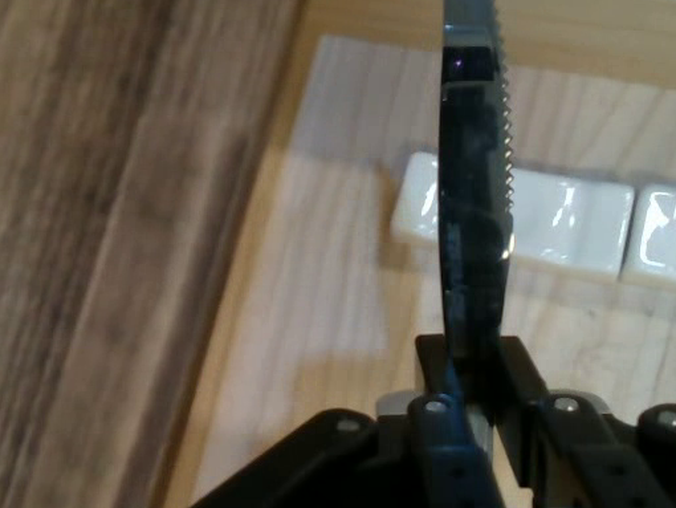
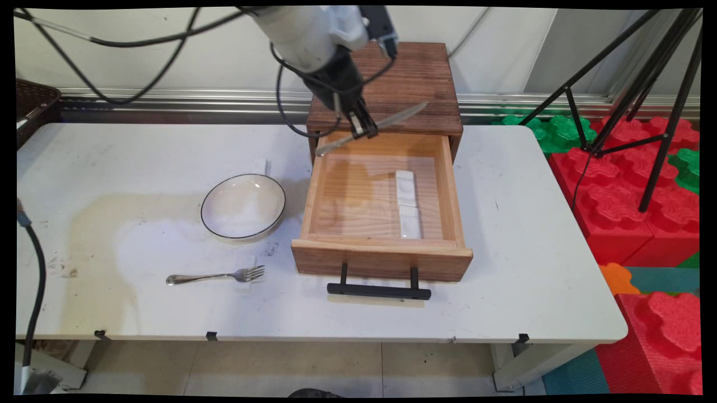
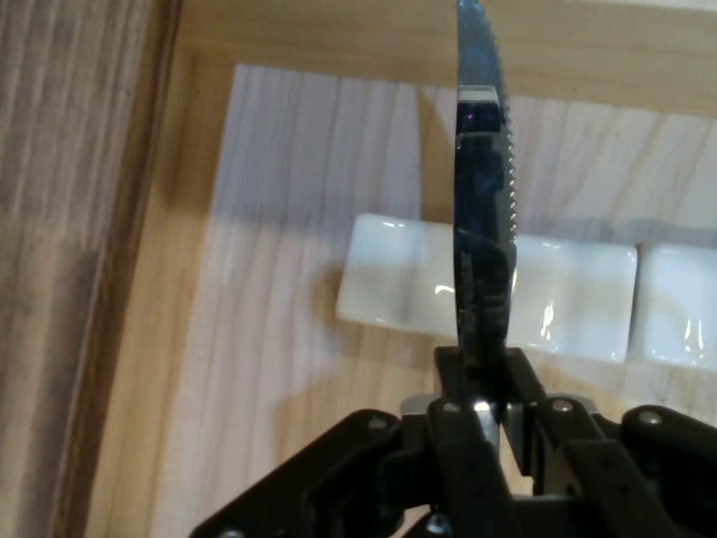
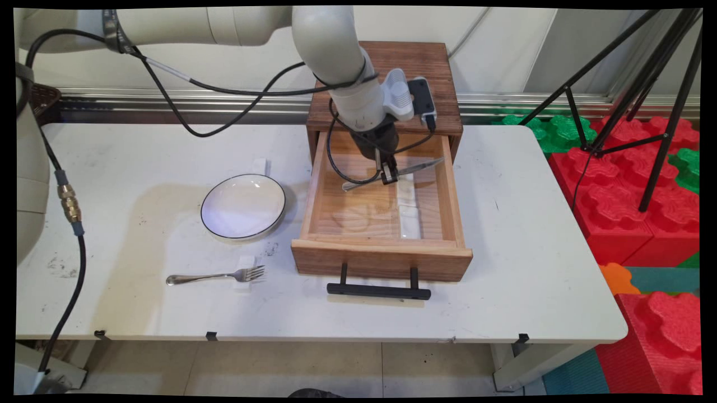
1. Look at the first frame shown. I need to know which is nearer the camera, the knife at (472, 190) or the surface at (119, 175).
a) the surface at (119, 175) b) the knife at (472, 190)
b) the knife at (472, 190)
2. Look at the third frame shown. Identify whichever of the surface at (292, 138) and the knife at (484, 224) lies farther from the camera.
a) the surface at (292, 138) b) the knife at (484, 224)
a) the surface at (292, 138)
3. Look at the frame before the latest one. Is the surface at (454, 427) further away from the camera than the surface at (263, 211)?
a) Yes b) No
b) No
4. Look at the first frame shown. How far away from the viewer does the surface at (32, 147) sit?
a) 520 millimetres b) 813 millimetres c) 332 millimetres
c) 332 millimetres
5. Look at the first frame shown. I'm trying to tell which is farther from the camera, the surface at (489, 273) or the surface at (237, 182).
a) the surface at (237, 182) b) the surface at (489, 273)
a) the surface at (237, 182)
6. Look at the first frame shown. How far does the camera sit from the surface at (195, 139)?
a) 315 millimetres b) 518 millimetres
a) 315 millimetres
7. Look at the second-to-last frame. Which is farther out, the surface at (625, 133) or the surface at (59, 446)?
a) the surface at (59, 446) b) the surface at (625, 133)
b) the surface at (625, 133)
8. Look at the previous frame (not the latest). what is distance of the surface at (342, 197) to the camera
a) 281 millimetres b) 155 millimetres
a) 281 millimetres
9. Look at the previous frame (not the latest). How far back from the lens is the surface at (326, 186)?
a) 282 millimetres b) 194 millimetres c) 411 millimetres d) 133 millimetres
a) 282 millimetres
